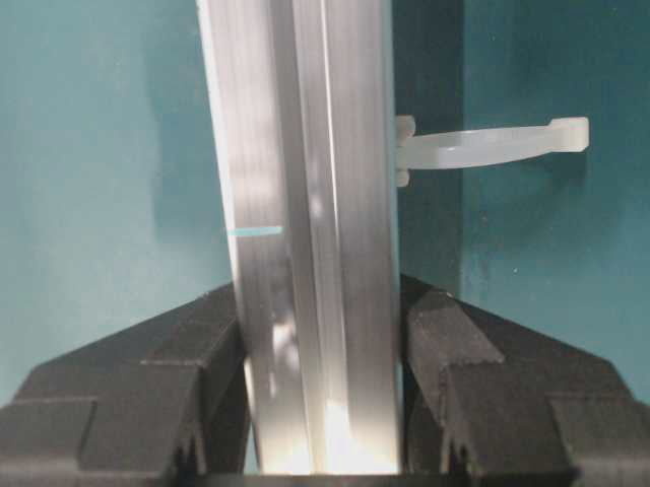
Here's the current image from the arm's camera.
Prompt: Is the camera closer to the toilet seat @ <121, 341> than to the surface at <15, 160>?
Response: This photo doesn't show any toilet seat.

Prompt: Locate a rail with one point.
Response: <306, 152>

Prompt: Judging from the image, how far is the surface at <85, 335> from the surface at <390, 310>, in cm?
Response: about 10.8 cm

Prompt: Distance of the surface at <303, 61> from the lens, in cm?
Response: about 10.8 cm

